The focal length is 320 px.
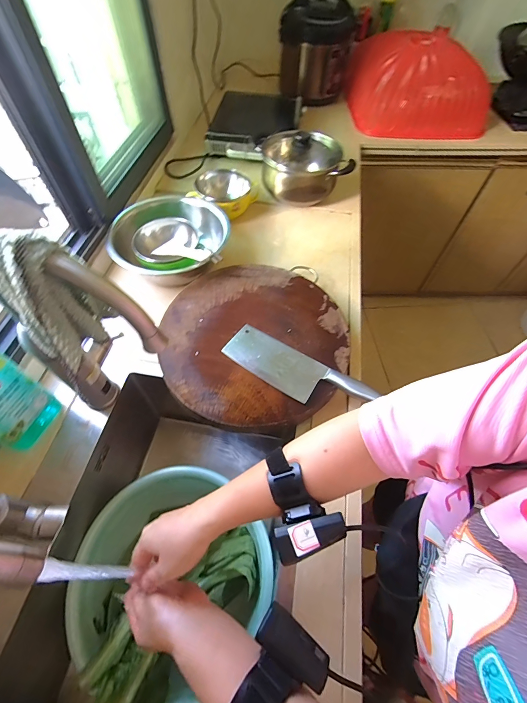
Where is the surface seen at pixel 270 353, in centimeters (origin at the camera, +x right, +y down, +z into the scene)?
(1.2, 0.4, 58.3)

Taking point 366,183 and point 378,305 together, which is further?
point 378,305

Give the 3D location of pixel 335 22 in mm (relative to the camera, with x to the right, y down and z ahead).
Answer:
(227, -1043, 1007)

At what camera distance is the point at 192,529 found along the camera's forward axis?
0.324 metres

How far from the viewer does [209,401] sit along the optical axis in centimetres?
53.6

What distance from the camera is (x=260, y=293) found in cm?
67.0

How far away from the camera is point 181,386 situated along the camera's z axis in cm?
54.9

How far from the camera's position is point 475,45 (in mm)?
1251

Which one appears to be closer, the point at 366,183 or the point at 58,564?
the point at 58,564

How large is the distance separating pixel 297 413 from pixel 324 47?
1.234m

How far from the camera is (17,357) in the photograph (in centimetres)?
46.2

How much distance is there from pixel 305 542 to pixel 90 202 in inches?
30.14

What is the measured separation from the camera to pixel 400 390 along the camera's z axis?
1.023 feet

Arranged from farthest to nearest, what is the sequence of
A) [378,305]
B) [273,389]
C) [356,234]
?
[378,305], [356,234], [273,389]

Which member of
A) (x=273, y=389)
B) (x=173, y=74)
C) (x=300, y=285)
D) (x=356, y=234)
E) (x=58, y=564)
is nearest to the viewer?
(x=58, y=564)

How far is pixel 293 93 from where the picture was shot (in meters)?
1.286

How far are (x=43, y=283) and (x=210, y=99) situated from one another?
129.6 centimetres

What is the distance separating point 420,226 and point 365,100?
591 mm

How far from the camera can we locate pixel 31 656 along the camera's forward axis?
603 millimetres

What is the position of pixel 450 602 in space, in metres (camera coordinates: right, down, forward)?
(0.163, 0.218, 0.277)

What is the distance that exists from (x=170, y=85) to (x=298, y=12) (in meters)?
0.504

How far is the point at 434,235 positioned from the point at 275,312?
4.200 ft
